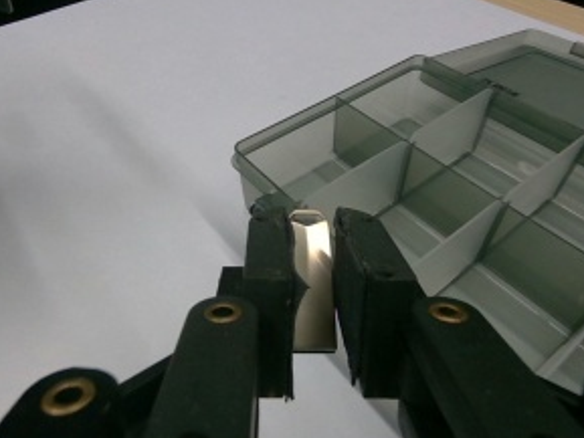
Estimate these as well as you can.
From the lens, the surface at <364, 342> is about 0.075 meters away.
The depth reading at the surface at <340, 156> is 0.247 meters.
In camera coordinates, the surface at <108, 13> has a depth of 0.390 meters.
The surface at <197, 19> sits 0.378 meters from the camera.
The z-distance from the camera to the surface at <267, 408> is 0.162 meters.
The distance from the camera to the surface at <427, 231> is 0.216 meters.
